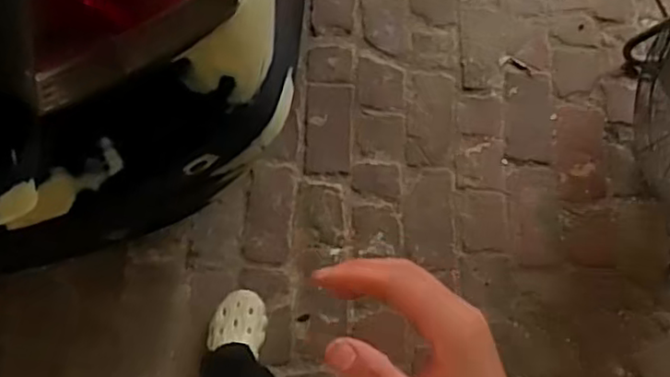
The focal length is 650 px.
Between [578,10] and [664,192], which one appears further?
[578,10]

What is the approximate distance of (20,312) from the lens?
1.467m

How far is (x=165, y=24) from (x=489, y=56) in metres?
0.983

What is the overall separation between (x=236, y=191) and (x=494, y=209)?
0.585 m

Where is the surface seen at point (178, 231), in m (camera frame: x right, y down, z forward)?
(-0.346, 0.095, 1.480)

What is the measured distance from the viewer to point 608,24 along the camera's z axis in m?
1.567

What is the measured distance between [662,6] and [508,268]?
76.2 centimetres

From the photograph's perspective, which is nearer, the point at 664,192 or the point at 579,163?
the point at 664,192

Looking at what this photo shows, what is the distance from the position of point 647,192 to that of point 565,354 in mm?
411

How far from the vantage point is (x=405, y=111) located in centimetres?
151.8

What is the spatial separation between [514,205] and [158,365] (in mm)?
861

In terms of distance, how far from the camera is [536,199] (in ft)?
4.711

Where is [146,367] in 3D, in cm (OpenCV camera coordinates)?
(-40.5, 38.7, 146.6)

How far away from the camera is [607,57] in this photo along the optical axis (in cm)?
153.5

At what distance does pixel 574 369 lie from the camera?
4.569 ft

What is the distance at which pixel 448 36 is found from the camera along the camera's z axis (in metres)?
1.560

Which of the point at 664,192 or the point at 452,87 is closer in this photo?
the point at 664,192

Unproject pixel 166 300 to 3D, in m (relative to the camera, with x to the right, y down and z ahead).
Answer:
(-0.368, 0.244, 1.474)

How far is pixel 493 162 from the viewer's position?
4.866ft

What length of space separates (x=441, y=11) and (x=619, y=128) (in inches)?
20.34

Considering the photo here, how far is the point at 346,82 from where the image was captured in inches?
60.77
